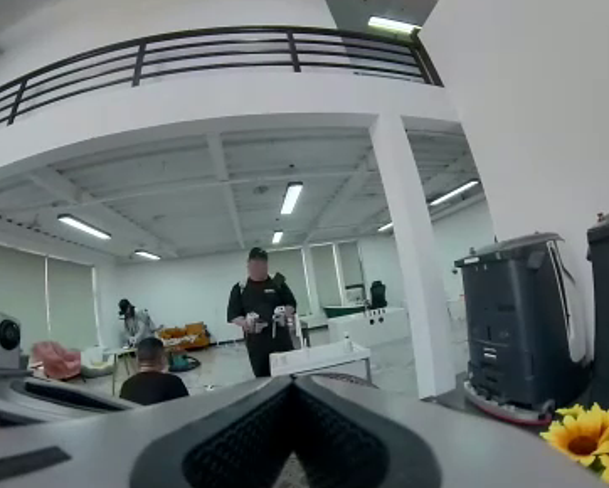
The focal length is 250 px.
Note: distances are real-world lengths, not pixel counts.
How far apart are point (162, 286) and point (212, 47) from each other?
456.6 centimetres

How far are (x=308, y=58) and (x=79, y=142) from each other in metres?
2.087

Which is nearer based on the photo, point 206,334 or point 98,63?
point 98,63

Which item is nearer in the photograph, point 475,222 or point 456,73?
point 456,73

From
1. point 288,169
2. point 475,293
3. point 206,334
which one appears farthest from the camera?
point 206,334

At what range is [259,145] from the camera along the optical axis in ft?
8.114

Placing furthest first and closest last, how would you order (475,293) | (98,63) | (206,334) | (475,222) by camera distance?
(206,334) → (475,222) → (98,63) → (475,293)

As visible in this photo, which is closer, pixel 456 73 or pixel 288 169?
pixel 456 73

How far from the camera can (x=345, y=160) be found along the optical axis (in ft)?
10.149

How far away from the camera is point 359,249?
538.5 centimetres

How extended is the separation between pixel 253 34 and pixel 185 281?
457.2cm

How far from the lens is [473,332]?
1.343 metres

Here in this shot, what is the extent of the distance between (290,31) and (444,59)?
61.08 inches

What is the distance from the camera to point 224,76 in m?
1.702

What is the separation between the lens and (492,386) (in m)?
1.181

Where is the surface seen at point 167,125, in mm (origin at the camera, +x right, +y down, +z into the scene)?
(-980, -856, 1593)

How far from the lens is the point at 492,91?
5.400ft

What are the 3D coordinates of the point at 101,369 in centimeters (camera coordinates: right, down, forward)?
(-330.0, 206.1, 322.3)

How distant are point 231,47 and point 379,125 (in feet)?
4.972

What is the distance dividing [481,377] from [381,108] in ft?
6.828

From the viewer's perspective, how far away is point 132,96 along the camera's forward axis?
61.28 inches

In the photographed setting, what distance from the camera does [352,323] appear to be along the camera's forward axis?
412.3cm

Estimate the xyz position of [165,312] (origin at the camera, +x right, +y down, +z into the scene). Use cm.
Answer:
(-289.0, 142.9, 480.6)
